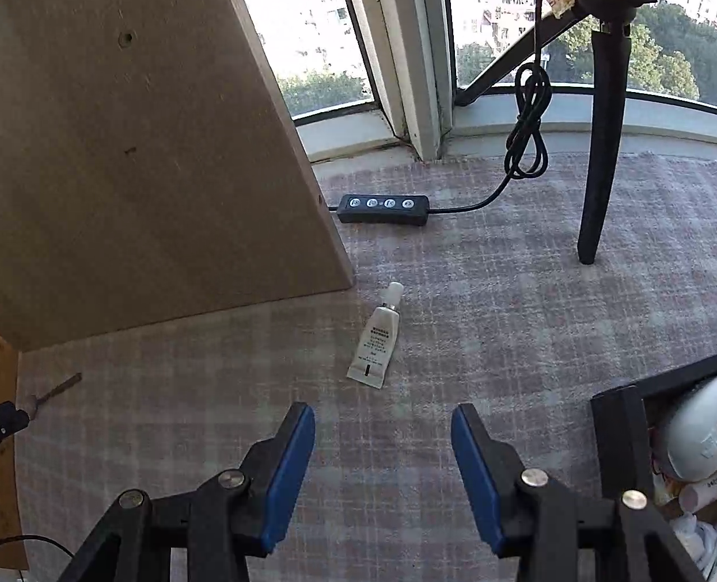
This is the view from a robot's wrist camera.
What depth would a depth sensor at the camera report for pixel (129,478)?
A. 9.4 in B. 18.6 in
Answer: A. 9.4 in
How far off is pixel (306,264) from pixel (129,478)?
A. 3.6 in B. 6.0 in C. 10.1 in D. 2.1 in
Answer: C. 10.1 in
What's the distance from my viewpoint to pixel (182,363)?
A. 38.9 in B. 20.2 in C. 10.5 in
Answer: C. 10.5 in
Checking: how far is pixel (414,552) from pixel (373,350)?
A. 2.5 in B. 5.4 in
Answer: B. 5.4 in
